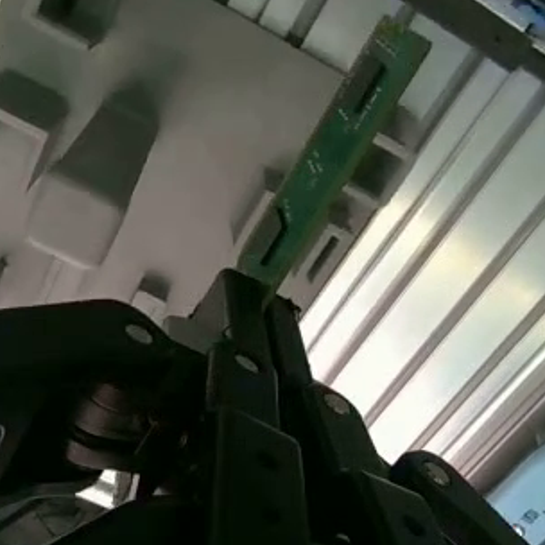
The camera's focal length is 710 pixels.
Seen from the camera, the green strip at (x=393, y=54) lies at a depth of 16 centimeters.
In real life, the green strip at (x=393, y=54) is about 6 centimeters long.
